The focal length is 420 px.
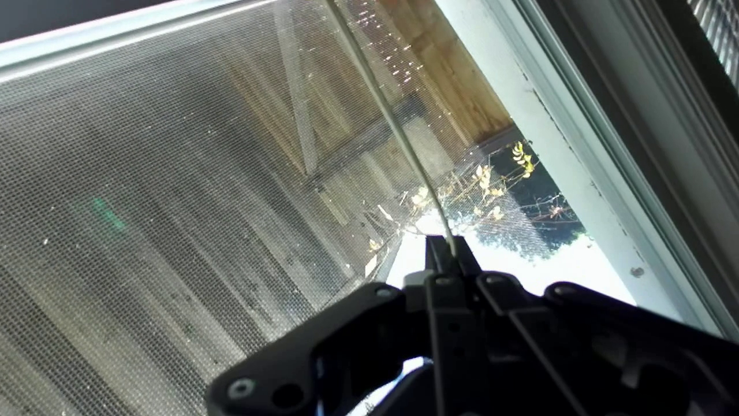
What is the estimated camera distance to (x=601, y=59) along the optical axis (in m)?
0.400

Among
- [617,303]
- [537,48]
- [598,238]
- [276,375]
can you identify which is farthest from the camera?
[598,238]

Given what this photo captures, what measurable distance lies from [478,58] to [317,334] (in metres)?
0.452

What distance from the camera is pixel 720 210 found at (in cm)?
42.7

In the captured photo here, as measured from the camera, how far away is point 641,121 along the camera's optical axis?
0.413 meters

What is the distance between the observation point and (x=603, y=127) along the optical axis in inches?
15.70

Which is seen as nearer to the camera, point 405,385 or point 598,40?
point 405,385

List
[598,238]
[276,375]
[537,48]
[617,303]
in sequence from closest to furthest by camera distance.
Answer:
[276,375] < [617,303] < [537,48] < [598,238]

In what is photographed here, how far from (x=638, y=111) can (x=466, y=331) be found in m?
0.414

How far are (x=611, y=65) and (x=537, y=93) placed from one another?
0.073 metres

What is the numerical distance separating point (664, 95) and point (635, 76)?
0.032 metres

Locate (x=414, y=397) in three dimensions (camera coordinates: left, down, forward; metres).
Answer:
(-0.008, 0.037, 0.085)

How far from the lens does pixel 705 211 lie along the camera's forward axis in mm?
431

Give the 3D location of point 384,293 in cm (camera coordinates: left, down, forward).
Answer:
(-0.3, 2.3, 11.8)

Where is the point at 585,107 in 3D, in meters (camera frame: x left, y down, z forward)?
(-0.199, -0.098, 0.398)

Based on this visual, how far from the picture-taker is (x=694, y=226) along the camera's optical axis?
1.398ft

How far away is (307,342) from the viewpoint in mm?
98

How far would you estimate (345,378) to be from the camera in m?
0.104

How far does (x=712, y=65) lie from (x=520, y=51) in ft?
0.621

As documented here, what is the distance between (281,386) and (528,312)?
6.0 cm

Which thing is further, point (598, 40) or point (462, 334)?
point (598, 40)

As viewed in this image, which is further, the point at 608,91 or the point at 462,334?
the point at 608,91

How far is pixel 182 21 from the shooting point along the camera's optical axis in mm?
204
